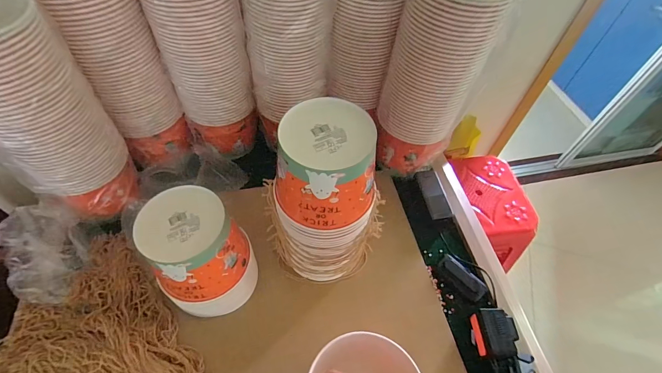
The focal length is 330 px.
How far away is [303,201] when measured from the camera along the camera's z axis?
1.502 ft

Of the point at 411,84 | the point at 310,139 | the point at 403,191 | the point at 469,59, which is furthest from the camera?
the point at 403,191

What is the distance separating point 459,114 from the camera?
688mm

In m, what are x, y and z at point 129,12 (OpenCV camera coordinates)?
(-0.329, -0.285, 0.543)

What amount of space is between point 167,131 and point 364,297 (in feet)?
1.79

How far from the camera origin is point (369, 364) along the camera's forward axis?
1.959 feet

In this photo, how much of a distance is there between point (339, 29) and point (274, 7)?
0.15 meters

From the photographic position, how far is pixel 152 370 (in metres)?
0.52

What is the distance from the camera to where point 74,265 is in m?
0.66

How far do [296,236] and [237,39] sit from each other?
0.38 meters

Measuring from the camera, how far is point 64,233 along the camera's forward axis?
67.8 centimetres

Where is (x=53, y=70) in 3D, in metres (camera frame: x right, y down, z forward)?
(-0.401, -0.168, 0.476)

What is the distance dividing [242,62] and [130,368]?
0.57m

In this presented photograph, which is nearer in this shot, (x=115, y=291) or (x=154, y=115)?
(x=115, y=291)

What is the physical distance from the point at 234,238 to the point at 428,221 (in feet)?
1.44

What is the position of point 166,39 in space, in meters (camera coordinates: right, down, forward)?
(-0.284, -0.254, 0.573)

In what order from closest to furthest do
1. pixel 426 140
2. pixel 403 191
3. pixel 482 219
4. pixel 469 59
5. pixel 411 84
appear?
pixel 469 59
pixel 411 84
pixel 426 140
pixel 403 191
pixel 482 219

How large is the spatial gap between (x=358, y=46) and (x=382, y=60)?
0.182 ft

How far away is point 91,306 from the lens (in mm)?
573

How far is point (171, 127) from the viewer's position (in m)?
0.72

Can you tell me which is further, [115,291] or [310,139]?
[115,291]

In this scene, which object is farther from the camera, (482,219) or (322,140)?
(482,219)

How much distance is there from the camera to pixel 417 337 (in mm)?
623
